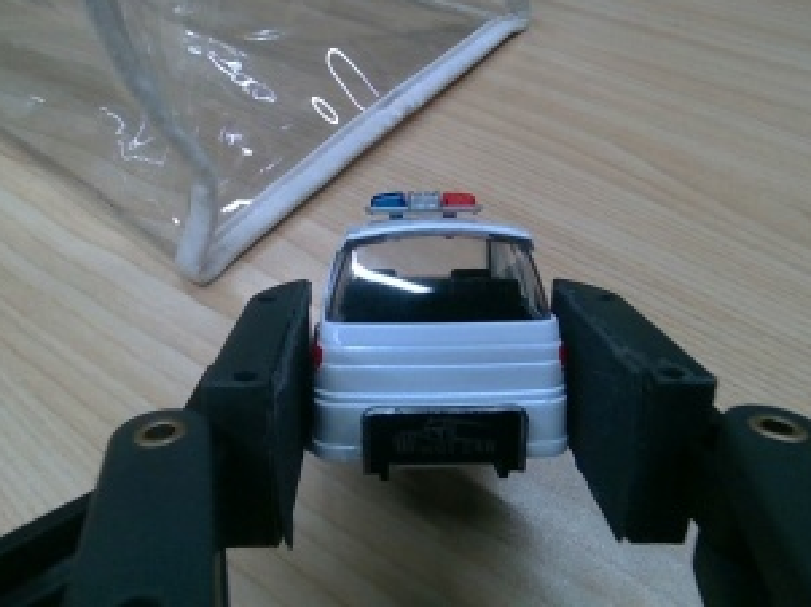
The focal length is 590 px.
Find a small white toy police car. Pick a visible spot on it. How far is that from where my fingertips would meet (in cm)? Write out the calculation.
Where the fingertips would meet: pixel (426, 318), depth ≈ 11.2 cm
Small white toy police car: pixel (439, 350), depth ≈ 8.2 cm
Forward = object depth − fingertip depth = 8.2 − 11.2 = -3.0 cm
Right of the fingertips ≈ -0.1 cm
Down from the fingertips ≈ 0.3 cm
Straight-line distance = √(forward² + right² + down²) = √((-3.0)² + (-0.1)² + 0.3²) = 3.0 cm
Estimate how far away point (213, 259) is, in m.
0.161
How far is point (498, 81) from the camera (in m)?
0.235
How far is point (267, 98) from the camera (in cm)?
22.5
